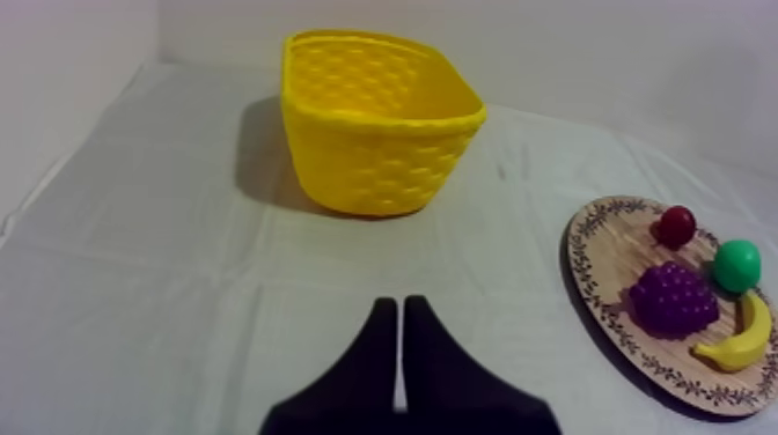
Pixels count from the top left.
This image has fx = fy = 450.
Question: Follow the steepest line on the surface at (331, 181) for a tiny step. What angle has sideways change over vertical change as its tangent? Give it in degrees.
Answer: About 12 deg

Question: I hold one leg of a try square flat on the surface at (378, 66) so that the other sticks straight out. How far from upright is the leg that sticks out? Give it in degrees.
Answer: About 83 deg

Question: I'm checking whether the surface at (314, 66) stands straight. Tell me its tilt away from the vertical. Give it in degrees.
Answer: About 5 deg

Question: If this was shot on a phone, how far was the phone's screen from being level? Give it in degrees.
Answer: About 50 deg

